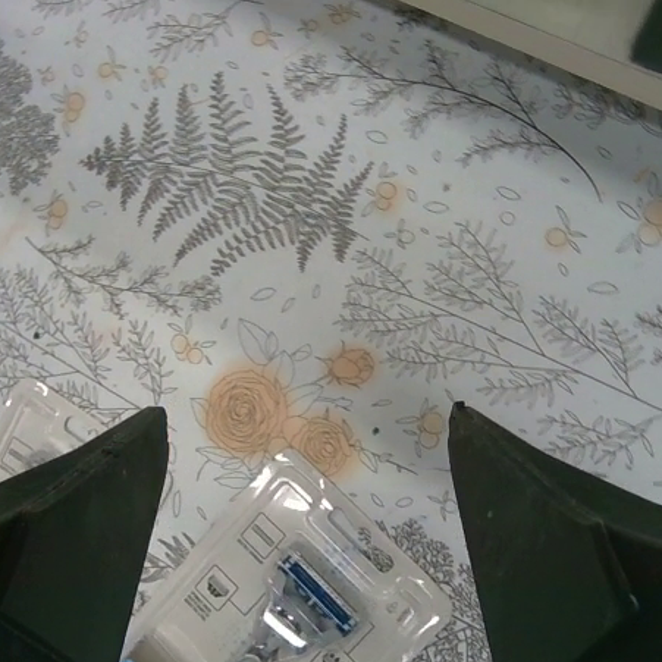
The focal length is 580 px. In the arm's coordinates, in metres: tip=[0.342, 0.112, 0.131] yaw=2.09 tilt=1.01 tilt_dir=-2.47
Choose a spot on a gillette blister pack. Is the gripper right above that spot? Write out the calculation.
Gillette blister pack: pixel (294, 598)
Going straight down, the gripper lands at: (371, 418)
Error right in the image ≈ -0.033 m
Error up in the image ≈ -0.079 m
Image right, in the arm's axes = (cos(yaw), sin(yaw)) = (cos(2.09), sin(2.09)) = (-0.496, 0.868)
Image up, in the arm's axes = (-sin(yaw), cos(yaw)) = (-0.868, -0.496)
Move = error right · image right + error up · image up = -0.033 · (-0.496, 0.868) + (-0.079) · (-0.868, -0.496) = (0.085, 0.011) m
Goal = tip + move = (0.342, 0.112) + (0.085, 0.011) = (0.427, 0.123) m
Length of the move = √(0.085² + 0.011²) = 0.086 m
Lined up (within 0.02 m)? 0.086 ≥ 0.02, so no
